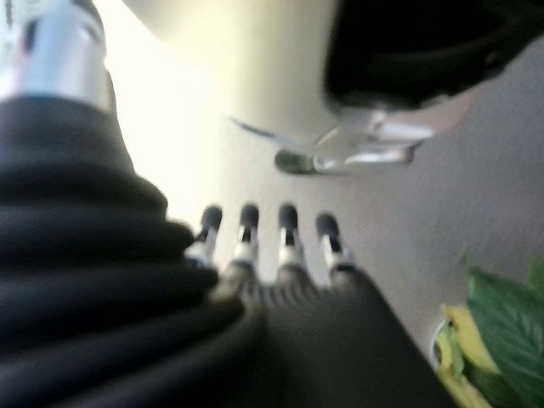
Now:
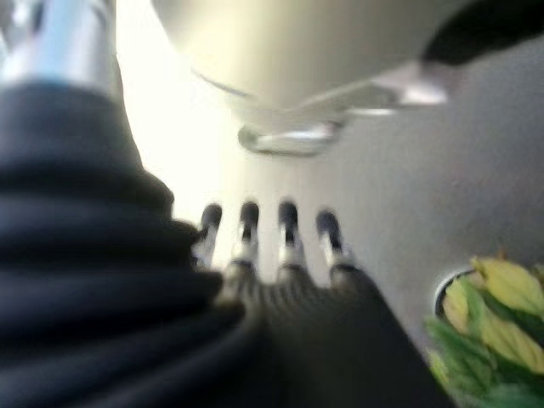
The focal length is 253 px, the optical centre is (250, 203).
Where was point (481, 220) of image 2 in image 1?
[472, 259]
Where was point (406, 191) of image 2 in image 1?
[383, 231]
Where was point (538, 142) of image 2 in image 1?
[525, 173]
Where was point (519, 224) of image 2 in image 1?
[518, 263]
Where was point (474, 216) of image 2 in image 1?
[463, 255]
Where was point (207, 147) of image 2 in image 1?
[189, 198]
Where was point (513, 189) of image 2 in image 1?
[504, 225]
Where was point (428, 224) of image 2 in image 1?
[412, 264]
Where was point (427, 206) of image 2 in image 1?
[407, 245]
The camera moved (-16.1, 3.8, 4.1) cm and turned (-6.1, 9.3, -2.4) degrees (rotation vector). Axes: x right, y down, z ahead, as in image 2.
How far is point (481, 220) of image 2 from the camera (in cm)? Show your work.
Same point in image 1: (472, 259)
Lens distortion: small
Without the rotation = (472, 259) rotated by (6.1, -9.3, 2.4) degrees = (403, 234)
Disparity in x = 403 - 481 = -78 px
Pixels from centre = 403 - 250 = 153 px
Depth = (focal length · move right - pixels from centre · move ahead) / disparity = (253 · (-16.1) - 153 · 4.1) / (-78) = (-4073.3 - 627.3) / (-78) = -4700.6 / (-78) = 60.3 cm
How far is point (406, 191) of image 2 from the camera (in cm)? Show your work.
Same point in image 1: (383, 231)
Lens distortion: small
Without the rotation = (383, 231) rotated by (6.1, -9.3, 2.4) degrees = (333, 207)
Disparity in x = 333 - 406 = -73 px
Pixels from centre = 333 - 250 = 83 px
Depth = (focal length · move right - pixels from centre · move ahead) / disparity = (253 · (-16.1) - 83 · 4.1) / (-73) = (-4073.3 - 340.3) / (-73) = -4413.6 / (-73) = 60.5 cm
